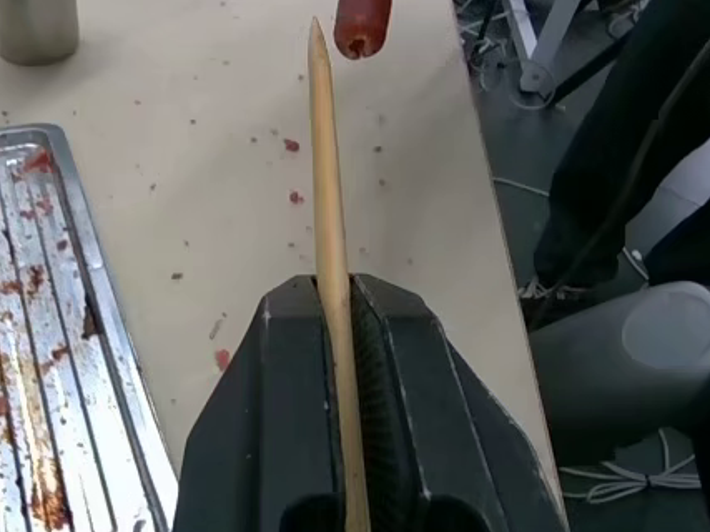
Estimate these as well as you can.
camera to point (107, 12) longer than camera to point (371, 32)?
Yes
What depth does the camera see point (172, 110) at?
0.332 m
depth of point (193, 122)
0.328 m
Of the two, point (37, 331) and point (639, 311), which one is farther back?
Point (639, 311)
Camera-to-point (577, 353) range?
0.469 m
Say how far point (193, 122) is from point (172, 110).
0.015 m
